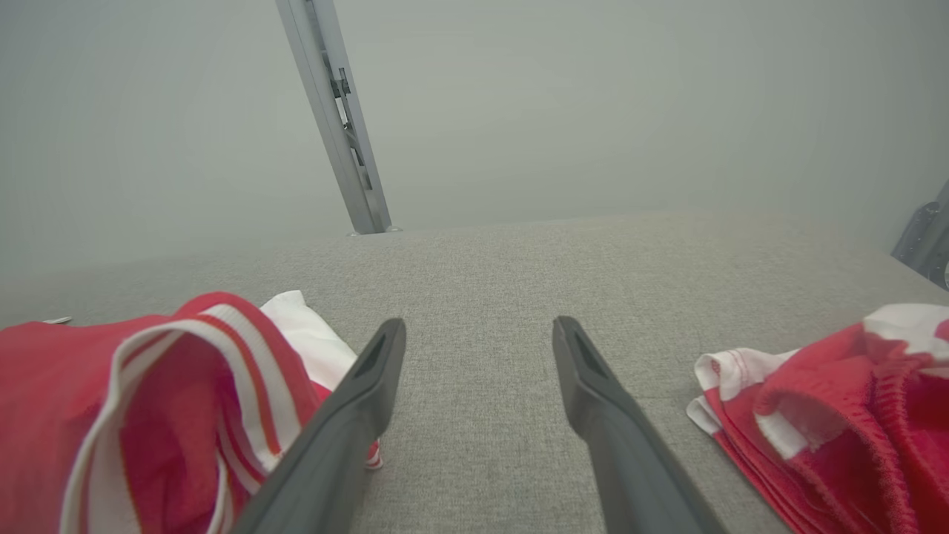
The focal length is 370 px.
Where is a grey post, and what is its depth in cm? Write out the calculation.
Position in the image: (334, 111)
Edges: (315, 120), (361, 108)
Apparent span = sqrt((361 - 315)^2 + (120 - 108)^2) = 48 px
True span: about 7.5 cm
Distance = focal length * true span / apparent span = 370 * 7.5 / 48 = 57.8 cm
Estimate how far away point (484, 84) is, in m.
0.537
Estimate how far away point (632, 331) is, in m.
0.217
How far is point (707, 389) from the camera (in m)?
0.158
